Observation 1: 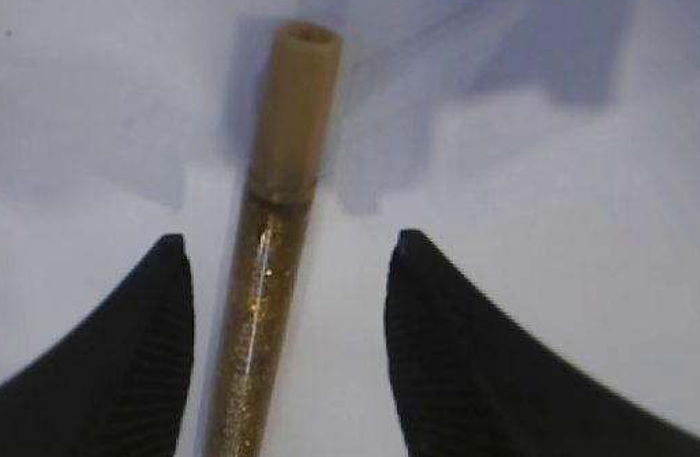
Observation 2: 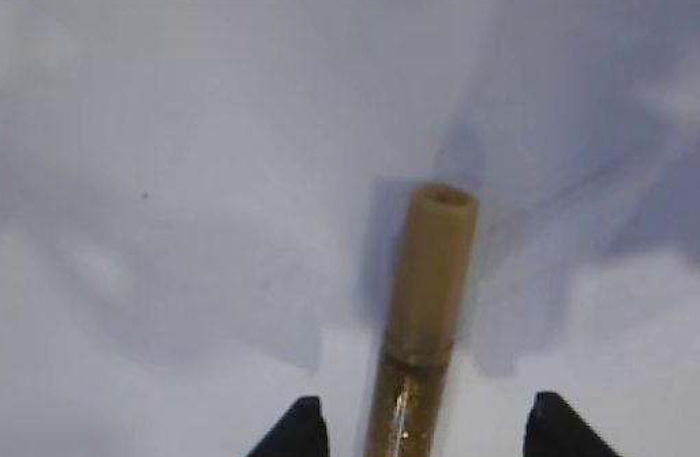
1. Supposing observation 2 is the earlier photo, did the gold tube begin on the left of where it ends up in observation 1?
no
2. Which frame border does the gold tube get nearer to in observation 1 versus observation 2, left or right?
left
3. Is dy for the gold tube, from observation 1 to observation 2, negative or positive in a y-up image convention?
negative
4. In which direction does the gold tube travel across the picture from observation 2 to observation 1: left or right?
left
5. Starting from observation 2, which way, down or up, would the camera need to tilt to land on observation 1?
down
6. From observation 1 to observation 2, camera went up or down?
up
